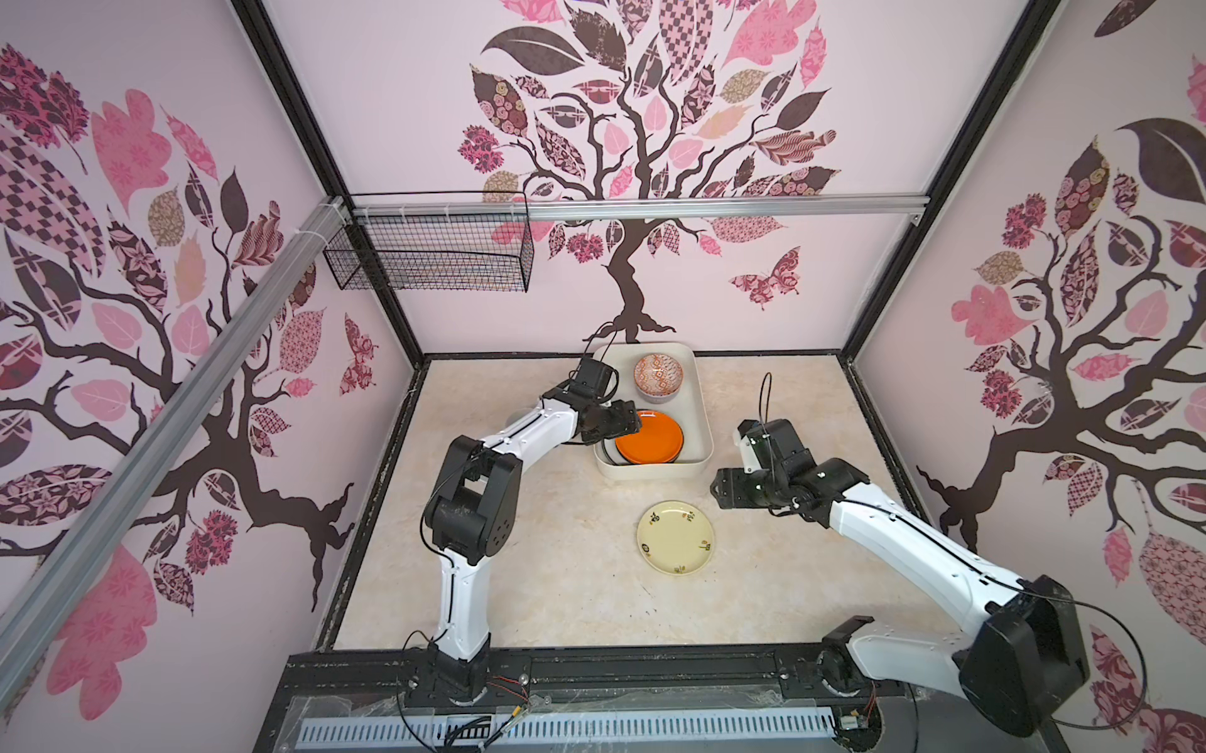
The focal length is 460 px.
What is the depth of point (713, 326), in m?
1.23
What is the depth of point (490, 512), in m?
0.53
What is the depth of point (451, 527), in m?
0.54
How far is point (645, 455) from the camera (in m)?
0.98
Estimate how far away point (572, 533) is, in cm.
92.3
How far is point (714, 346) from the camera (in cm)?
127.2
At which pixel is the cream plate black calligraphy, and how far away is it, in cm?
(674, 536), 90.4 cm
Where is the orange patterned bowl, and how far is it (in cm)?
(658, 378), 112.8 cm
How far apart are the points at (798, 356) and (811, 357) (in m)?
0.03
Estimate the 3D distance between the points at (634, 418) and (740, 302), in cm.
48.9
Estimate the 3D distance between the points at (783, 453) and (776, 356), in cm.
64.9
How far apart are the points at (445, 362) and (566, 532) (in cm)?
60.3
